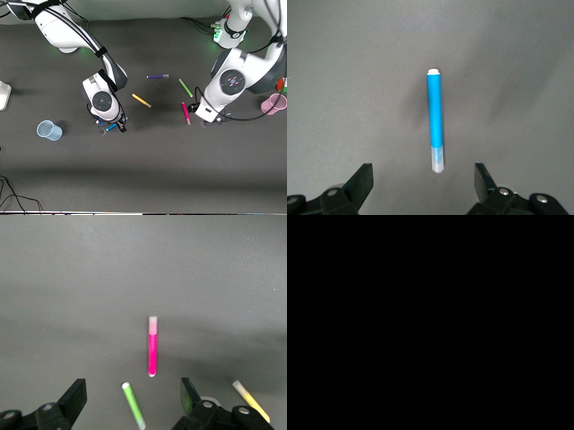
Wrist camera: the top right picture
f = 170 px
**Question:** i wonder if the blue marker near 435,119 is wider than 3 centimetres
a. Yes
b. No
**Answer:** b

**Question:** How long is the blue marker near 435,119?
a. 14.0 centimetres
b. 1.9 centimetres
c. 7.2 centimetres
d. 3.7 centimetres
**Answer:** a

